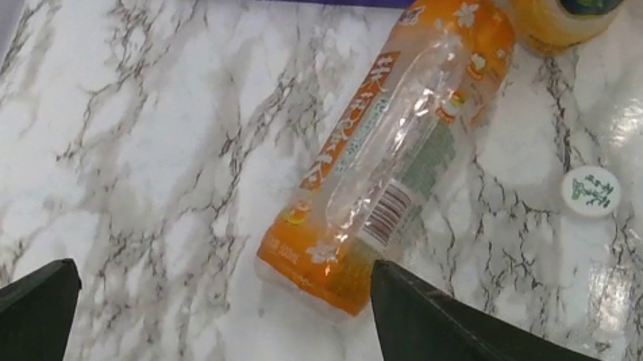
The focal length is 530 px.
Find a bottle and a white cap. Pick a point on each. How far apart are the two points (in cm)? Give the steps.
Bottle: pixel (434, 79), depth ≈ 25.6 cm
White cap: pixel (589, 187), depth ≈ 28.1 cm
Offset in the image plane ≈ 10.6 cm
Depth offset = 28.1 - 25.6 = 2.5 cm
Total distance = √(offset in the image plane² + depth offset²) = √(10.6² + 2.5²) = 10.9 cm
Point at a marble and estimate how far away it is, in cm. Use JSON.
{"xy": [154, 122], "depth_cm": 36.4}
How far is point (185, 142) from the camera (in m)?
0.355
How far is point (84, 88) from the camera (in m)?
0.385
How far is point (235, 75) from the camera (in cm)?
36.0
